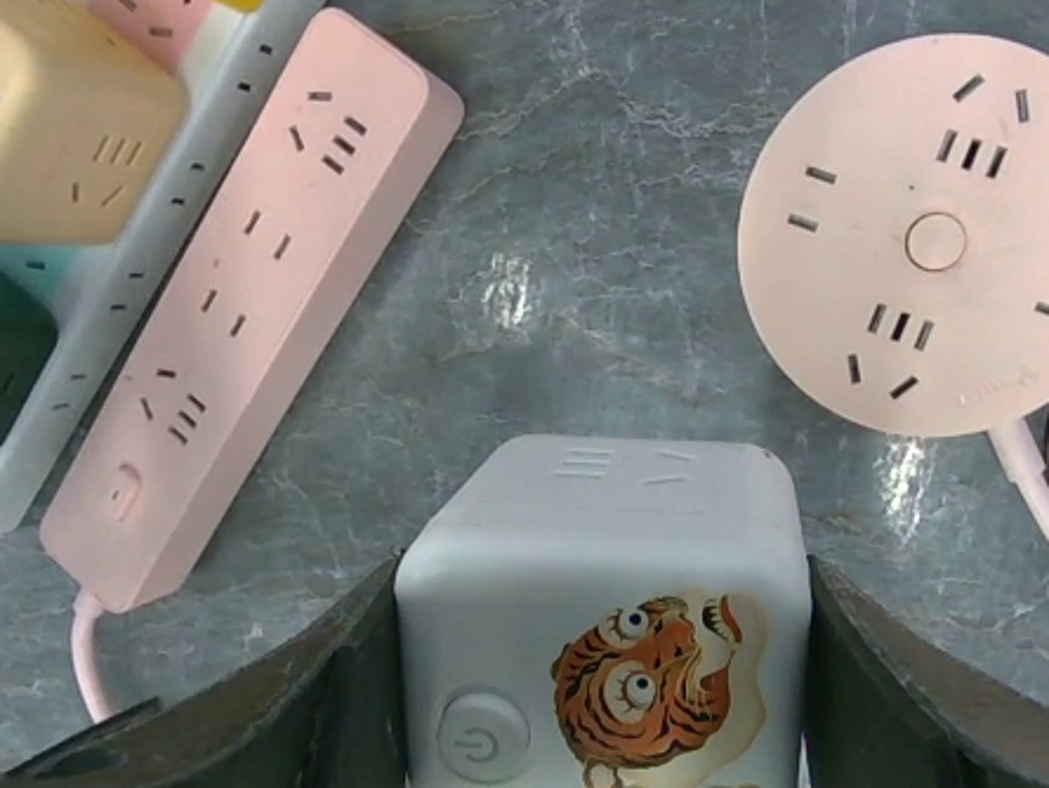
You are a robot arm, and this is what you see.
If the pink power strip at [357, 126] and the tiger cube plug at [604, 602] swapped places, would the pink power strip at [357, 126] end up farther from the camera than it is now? no
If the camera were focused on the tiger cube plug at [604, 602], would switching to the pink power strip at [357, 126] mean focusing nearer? no
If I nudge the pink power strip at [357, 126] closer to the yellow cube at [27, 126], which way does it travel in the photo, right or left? left
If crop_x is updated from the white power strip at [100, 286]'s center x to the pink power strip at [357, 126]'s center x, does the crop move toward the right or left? right
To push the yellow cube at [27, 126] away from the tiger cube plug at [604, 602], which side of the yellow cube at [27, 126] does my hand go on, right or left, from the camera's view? right
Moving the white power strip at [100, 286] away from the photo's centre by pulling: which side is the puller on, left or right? left
